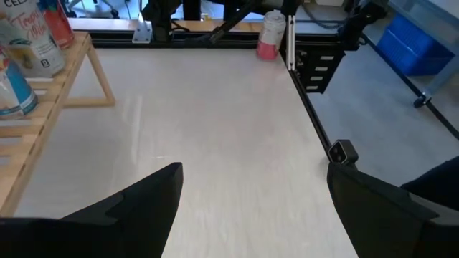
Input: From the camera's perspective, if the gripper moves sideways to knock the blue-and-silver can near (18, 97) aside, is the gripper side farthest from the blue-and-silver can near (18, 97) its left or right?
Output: right
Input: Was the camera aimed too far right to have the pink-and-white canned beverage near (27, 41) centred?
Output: yes
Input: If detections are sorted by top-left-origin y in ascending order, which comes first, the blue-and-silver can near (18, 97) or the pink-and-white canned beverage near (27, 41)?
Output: the pink-and-white canned beverage
